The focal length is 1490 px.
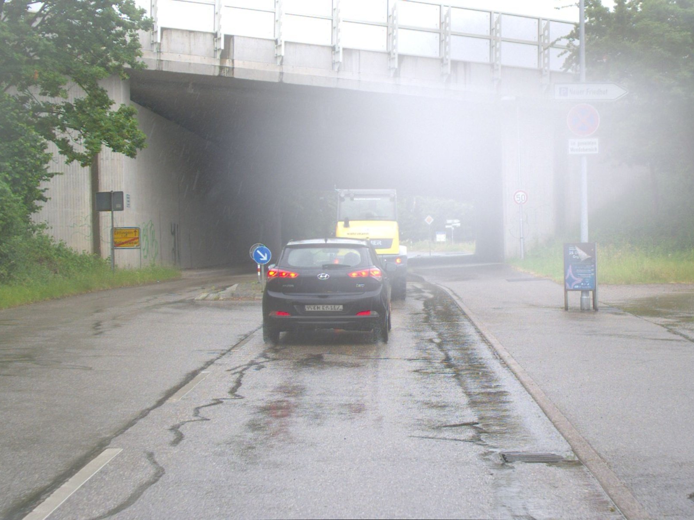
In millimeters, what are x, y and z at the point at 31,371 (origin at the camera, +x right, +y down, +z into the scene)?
(-3398, 1190, 16045)

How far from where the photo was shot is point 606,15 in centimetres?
5852

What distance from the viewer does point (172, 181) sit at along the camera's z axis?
199 ft

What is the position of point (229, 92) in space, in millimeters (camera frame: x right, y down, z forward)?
(-4523, -6389, 57207)

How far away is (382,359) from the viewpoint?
58.6 feet

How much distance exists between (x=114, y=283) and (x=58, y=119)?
512 centimetres

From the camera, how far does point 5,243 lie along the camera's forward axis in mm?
35751

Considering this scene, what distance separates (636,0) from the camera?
5616 centimetres

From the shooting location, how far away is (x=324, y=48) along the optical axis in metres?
56.9

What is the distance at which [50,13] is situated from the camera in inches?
1673

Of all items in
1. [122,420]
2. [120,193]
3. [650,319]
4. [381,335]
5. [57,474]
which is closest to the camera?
[57,474]

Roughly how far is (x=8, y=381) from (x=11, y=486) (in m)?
6.58

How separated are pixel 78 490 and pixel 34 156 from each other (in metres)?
30.6

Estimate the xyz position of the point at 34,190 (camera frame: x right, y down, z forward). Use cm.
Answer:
(-777, -173, 3710)

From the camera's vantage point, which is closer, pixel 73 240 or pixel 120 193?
pixel 120 193

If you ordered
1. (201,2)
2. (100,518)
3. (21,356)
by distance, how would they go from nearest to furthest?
(100,518) < (21,356) < (201,2)

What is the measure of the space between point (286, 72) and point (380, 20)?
4794mm

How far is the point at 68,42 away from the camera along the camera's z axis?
137ft

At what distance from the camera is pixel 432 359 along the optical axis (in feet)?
58.5

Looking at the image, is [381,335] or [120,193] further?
[120,193]

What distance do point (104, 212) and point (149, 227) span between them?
3.90m

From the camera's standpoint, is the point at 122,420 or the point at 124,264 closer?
the point at 122,420

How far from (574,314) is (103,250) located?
28.9m
